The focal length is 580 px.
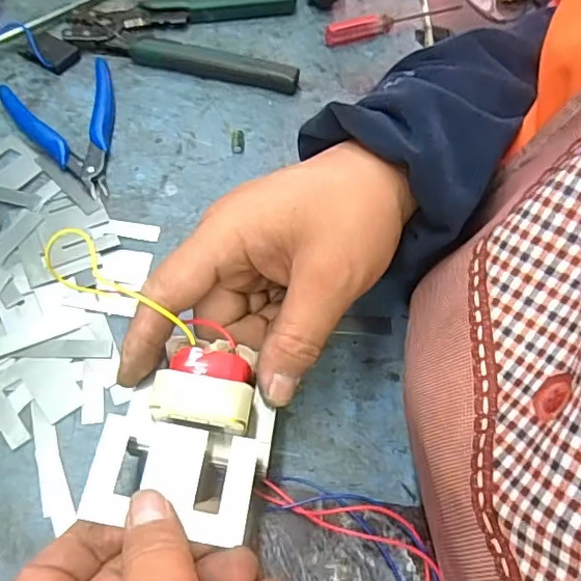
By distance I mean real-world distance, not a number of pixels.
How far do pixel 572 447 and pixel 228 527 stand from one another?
0.126 m

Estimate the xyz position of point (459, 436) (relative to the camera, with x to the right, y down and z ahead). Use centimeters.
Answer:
(6.2, 5.4, 22.0)

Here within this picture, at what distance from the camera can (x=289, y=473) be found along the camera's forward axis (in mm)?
287

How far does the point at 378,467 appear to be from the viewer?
294mm

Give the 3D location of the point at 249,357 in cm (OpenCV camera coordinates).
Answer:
(-1.9, 3.1, 26.2)

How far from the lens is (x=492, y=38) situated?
31.5 centimetres

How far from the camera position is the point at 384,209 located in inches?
10.29

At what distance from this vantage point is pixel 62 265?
1.107 ft

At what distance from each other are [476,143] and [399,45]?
25.0 cm

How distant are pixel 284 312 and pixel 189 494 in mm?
87

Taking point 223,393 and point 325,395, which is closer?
point 223,393

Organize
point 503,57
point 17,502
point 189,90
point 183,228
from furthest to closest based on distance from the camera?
point 189,90 → point 183,228 → point 503,57 → point 17,502

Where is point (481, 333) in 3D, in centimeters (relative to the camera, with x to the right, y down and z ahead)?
(7.2, 1.7, 22.8)

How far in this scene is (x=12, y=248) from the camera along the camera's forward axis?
1.122 ft

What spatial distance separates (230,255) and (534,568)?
0.158 m

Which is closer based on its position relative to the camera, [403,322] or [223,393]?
[223,393]

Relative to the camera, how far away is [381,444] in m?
0.301

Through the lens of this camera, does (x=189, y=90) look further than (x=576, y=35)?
Yes

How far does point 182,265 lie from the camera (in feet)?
0.821

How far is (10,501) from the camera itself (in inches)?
10.49

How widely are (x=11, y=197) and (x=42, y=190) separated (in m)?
0.019

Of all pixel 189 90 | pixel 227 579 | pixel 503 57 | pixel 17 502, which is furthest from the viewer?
pixel 189 90

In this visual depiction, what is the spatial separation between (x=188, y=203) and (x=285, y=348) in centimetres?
16.0
